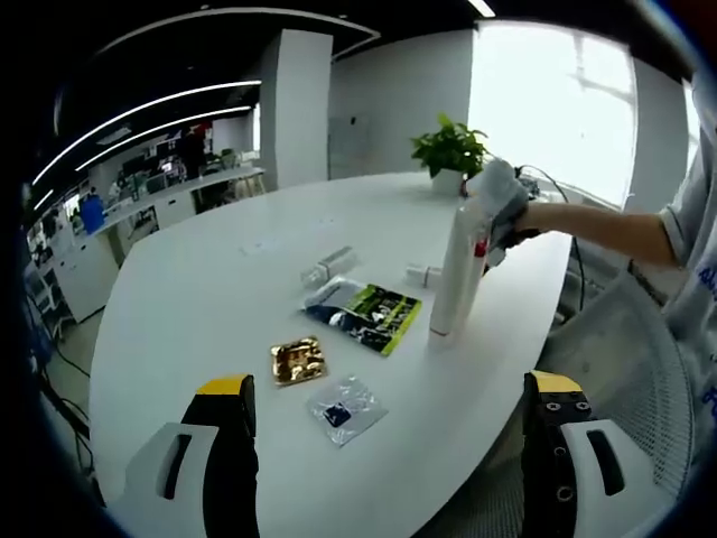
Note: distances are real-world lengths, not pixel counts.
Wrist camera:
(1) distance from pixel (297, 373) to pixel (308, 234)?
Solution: approx. 40.6 cm
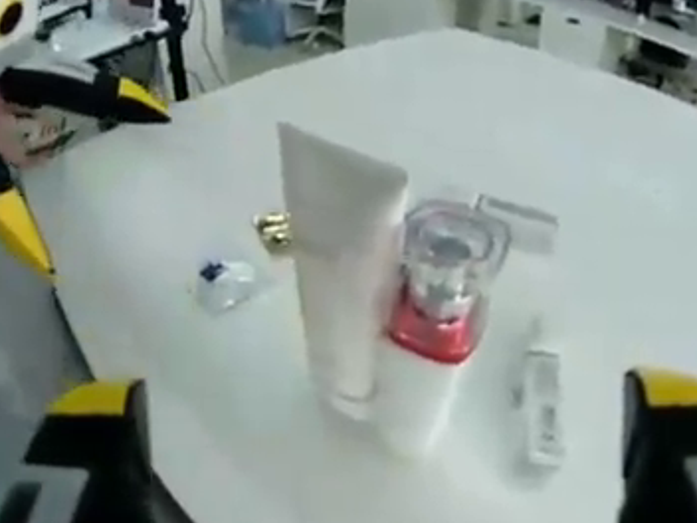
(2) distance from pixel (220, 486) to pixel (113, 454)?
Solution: approx. 18.0 cm
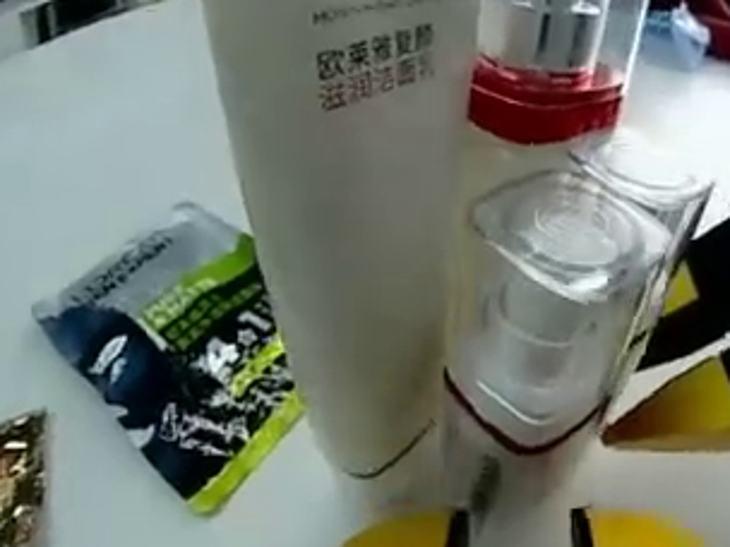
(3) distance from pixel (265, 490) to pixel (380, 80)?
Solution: approx. 14.6 cm
